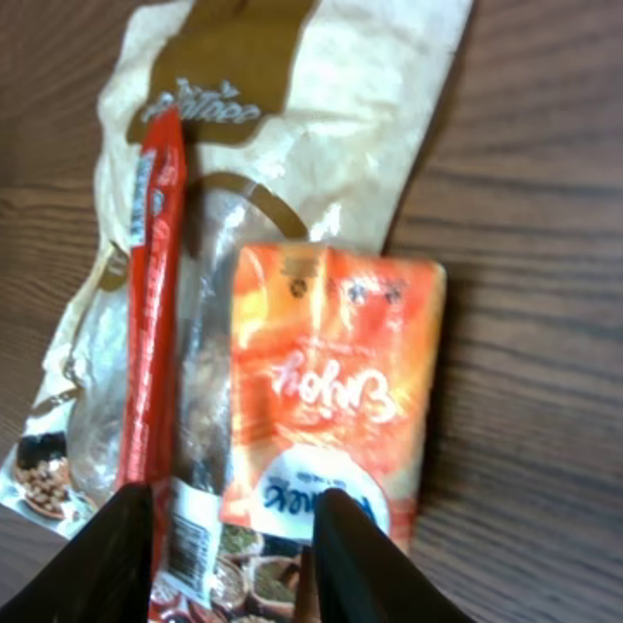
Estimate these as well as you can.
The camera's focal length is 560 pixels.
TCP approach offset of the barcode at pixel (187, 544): 5.7cm
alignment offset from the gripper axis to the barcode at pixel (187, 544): 1.6cm left, 6.9cm down
